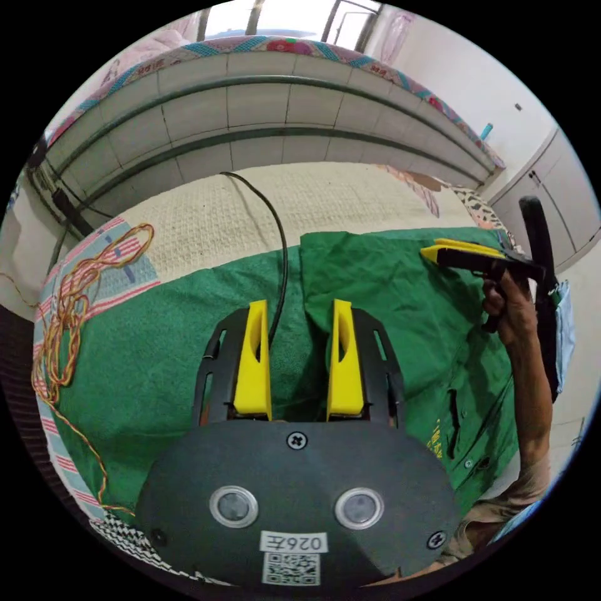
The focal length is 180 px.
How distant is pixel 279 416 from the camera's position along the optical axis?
16.8 centimetres

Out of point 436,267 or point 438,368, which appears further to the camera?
point 436,267

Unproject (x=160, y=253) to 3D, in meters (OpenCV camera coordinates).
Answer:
(-0.216, -0.079, 0.208)

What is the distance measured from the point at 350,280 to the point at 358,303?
0.032m

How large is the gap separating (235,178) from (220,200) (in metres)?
0.072

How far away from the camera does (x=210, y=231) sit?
0.754 ft

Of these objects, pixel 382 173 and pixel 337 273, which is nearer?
pixel 337 273

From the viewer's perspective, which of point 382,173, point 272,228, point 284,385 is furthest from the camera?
point 382,173

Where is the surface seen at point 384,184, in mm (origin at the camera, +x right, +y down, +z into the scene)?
(202, -301, 346)

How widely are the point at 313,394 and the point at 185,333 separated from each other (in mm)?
158

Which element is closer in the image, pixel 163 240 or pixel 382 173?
pixel 163 240

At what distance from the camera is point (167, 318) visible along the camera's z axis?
171 millimetres

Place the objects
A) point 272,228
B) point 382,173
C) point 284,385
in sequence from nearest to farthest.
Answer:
point 284,385
point 272,228
point 382,173

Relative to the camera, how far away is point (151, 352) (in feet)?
0.515

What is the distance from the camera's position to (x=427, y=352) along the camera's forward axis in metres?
0.190

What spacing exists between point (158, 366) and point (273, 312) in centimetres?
15.3

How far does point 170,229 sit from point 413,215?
49.0 cm

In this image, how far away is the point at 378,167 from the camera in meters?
0.374

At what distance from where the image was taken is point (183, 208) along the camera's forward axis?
9.37 inches

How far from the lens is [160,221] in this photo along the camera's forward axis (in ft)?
0.735

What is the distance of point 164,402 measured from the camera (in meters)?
0.145

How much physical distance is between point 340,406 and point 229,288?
0.175 meters

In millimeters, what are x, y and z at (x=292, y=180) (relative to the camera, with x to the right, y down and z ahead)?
(-20, -246, 294)
